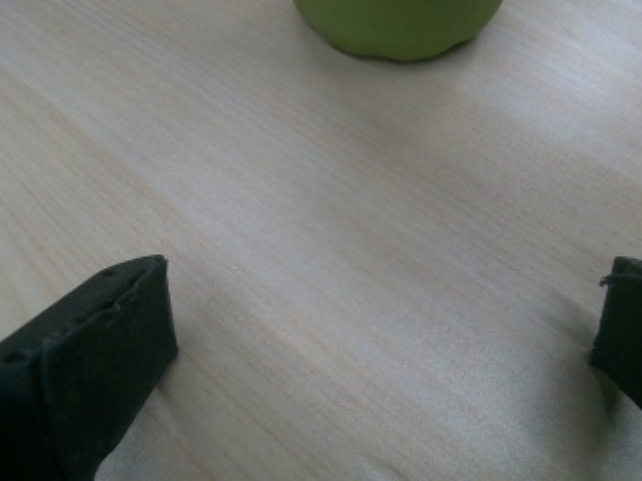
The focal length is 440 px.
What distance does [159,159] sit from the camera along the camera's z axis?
122 mm

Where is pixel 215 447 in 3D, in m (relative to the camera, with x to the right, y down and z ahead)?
(-0.021, 0.042, 0.088)

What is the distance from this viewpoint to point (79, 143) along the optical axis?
0.412ft

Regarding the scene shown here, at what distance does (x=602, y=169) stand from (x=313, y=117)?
0.08m

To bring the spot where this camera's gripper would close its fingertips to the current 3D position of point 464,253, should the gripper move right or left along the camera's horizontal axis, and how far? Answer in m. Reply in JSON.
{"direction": "right", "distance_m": 0.021}

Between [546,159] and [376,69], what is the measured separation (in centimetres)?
5.7

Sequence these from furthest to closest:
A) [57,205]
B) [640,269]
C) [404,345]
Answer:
1. [57,205]
2. [404,345]
3. [640,269]

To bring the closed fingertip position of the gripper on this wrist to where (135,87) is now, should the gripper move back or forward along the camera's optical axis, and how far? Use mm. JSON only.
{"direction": "forward", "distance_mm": 23}

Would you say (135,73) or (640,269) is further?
(135,73)

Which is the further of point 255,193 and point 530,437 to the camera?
point 255,193

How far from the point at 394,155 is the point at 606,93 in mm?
70

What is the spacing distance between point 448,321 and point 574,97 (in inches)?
3.24

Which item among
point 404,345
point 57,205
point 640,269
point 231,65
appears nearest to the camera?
point 640,269

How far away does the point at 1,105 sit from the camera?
134mm

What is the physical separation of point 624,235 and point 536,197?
0.02 meters

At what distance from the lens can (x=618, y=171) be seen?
11.4cm

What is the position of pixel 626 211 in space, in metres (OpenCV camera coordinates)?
(0.079, -0.008, 0.108)

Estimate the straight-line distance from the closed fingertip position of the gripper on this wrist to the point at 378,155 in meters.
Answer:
0.03

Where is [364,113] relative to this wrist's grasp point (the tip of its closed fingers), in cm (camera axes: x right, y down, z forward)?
(-0.2, -4.3, 1.4)

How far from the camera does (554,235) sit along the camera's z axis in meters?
0.11

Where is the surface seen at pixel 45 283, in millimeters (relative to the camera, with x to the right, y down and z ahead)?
(-65, 10, 107)

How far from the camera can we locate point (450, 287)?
0.10 metres

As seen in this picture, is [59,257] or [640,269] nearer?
[640,269]

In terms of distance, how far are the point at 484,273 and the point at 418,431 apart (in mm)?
39

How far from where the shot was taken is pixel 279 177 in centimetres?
11.7

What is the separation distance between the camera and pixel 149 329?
3.01 inches

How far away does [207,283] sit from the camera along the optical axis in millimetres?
105
